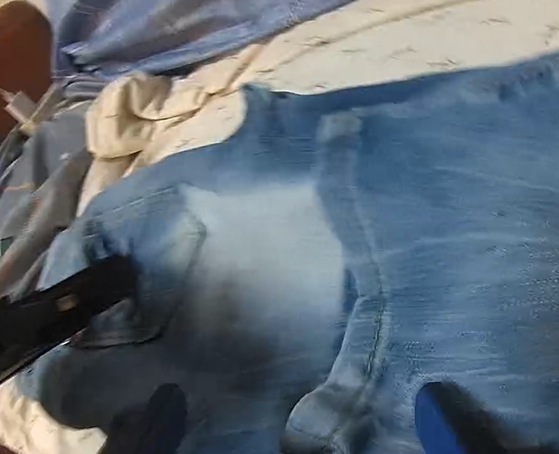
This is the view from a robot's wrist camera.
> How far off is point <532, 387> from whoever took this picture, in inches?
3.5
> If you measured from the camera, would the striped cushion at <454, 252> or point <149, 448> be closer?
not in this picture
